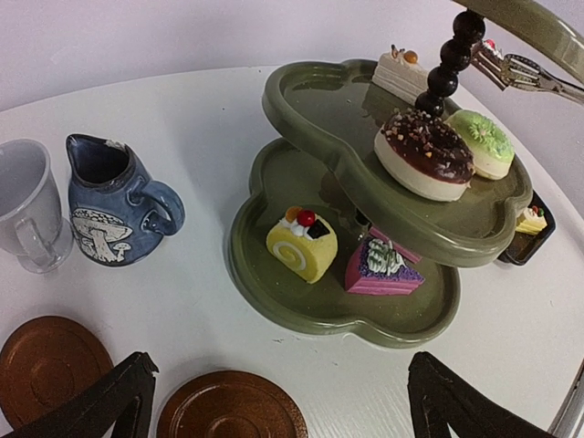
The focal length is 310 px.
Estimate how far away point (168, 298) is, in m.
0.24
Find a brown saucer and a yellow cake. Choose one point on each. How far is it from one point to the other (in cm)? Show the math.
Brown saucer: at (224, 403), depth: about 19.7 cm
Yellow cake: at (301, 241), depth: about 24.9 cm
Gap across the image: about 13.1 cm
Depth gap = 24.9 - 19.7 = 5.2 cm
Straight-line distance = sqrt(gap across the image^2 + depth gap^2) = sqrt(13.1^2 + 5.2^2) = 14.1 cm
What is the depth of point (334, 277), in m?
0.29
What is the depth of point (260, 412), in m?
0.20
